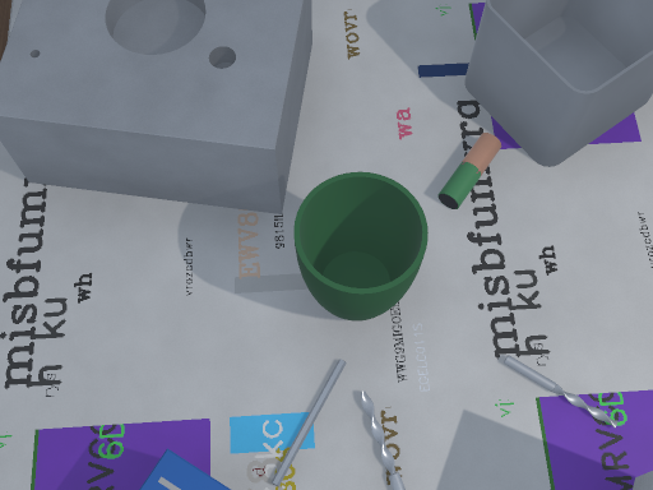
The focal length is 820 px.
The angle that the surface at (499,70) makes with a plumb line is 0°.
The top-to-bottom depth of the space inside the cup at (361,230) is 70 mm.
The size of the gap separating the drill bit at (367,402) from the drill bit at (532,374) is 74 mm.
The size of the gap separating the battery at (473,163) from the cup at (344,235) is 46 mm.
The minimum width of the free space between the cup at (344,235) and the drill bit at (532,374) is 66 mm.
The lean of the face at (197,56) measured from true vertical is 90°.
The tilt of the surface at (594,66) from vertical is 90°.
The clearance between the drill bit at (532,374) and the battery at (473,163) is 90 mm.
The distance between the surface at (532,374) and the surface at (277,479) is 146 mm.
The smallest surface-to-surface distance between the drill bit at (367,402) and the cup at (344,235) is 37 mm.
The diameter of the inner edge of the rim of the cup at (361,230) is 60 mm.
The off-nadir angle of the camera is 24°.
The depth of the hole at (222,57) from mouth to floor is 14 mm.
